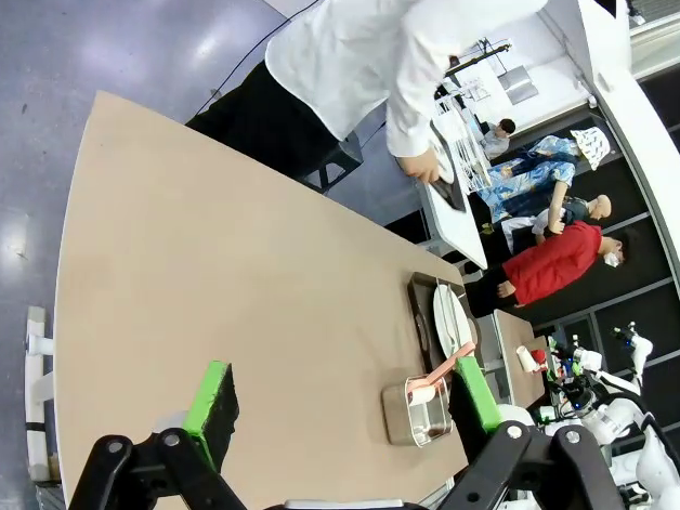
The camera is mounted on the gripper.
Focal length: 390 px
Does pixel (334, 257) fall at a range of less than 2 m from the camera? True or false?

true

Can you tell how far pixel (142, 159) is from the camera in meters?

0.426 m

depth of pixel (258, 348)
(in meters)

0.477 m

dist pixel (334, 257) to pixel (310, 337) in meters?

0.175 m

Range to pixel (85, 303) in meters?

0.316 m

Length of the straight line joining pixel (143, 393) and pixel (238, 43) in meters?

2.455 m

